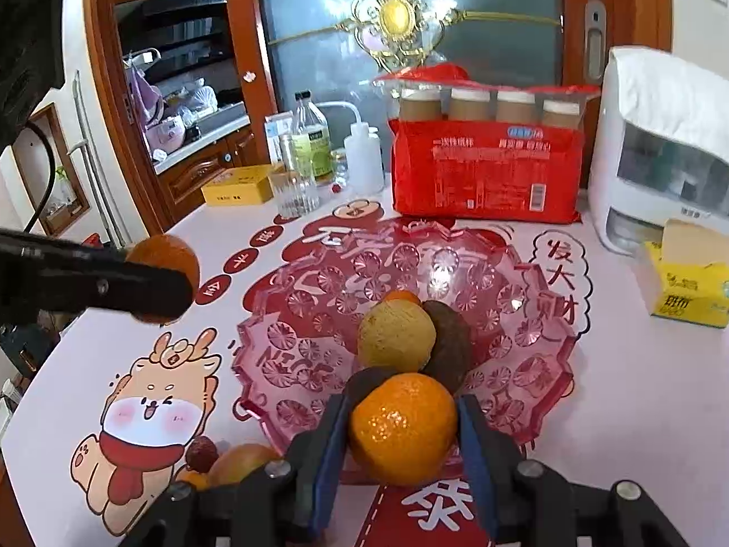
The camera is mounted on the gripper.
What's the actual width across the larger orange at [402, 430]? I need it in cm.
About 3.5 cm, judging by the image.
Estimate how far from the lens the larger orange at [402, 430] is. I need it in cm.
It's about 10.1 cm away.
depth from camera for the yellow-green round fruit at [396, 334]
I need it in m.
Its depth is about 0.249 m.
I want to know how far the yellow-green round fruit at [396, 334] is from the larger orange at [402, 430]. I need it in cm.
It's about 14.9 cm.
